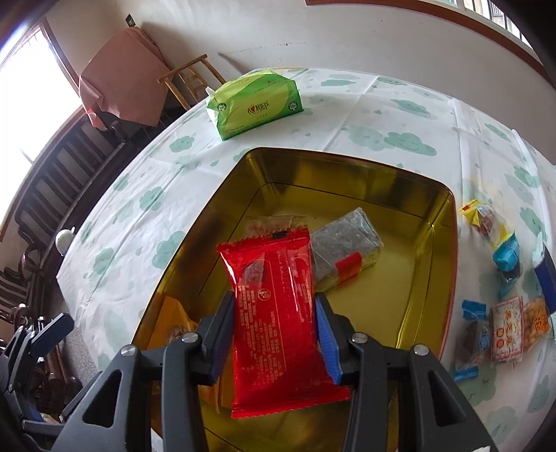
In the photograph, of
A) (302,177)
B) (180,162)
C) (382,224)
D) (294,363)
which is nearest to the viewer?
(294,363)

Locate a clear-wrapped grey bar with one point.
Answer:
(344, 250)

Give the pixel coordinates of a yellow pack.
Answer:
(483, 219)

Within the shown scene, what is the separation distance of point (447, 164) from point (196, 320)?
31.1 centimetres

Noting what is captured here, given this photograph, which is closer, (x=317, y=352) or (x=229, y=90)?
(x=317, y=352)

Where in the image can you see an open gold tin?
[348,167]

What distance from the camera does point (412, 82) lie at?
645 millimetres

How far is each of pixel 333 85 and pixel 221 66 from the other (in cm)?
143.2

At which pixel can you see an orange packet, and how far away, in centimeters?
[174, 313], 13.7 centimeters

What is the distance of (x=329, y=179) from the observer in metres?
0.17

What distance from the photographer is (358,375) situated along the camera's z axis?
62 millimetres

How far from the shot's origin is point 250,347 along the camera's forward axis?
0.331ft

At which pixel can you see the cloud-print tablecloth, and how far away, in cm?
(400, 104), 24.9 cm

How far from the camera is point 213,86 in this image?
4.205ft

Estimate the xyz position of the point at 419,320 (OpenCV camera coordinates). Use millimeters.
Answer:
(104, 57, 119)

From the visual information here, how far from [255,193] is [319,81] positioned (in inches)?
13.07

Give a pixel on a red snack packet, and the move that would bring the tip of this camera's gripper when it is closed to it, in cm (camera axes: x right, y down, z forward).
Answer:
(275, 299), offset (0.0, -0.4, -1.6)

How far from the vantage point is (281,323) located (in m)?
0.11

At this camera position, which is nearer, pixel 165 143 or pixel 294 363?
pixel 294 363

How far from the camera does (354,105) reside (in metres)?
0.27

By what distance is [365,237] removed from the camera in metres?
0.14

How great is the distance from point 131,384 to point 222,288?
127mm

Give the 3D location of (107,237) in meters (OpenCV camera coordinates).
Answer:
(-0.263, -0.004, 0.264)
